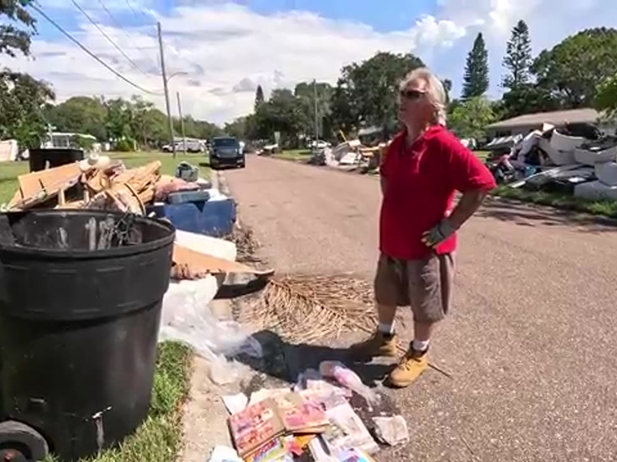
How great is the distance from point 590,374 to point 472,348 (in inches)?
29.6

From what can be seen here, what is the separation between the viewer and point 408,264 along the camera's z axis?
10.2 ft

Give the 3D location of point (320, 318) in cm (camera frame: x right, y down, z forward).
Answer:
(10, 71, 429)

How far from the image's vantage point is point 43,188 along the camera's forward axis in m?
6.62

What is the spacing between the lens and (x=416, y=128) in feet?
9.65

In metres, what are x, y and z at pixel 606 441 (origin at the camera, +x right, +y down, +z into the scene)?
(1.46, 1.03, 2.55)

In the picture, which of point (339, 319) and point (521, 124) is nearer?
point (339, 319)

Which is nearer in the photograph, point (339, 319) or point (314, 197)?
point (339, 319)

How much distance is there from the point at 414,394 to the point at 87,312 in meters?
1.89

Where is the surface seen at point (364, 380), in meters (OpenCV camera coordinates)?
(0.34, 0.92, 3.27)

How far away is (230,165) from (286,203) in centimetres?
1634

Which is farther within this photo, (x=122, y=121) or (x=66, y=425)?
(x=122, y=121)

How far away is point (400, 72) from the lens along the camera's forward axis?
2426 inches

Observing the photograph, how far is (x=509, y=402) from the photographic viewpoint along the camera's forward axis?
9.69 feet

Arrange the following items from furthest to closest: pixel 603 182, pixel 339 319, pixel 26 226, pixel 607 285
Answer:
pixel 603 182
pixel 607 285
pixel 339 319
pixel 26 226

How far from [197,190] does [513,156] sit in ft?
39.5

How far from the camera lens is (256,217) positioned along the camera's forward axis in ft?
32.5

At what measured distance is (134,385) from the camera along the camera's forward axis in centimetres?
236

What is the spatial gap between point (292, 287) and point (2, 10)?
1700 centimetres

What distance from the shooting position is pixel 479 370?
3.35 meters

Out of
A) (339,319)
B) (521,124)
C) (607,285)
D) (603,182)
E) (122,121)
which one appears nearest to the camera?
(339,319)

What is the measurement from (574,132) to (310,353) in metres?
14.8

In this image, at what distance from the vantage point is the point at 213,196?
7.31m
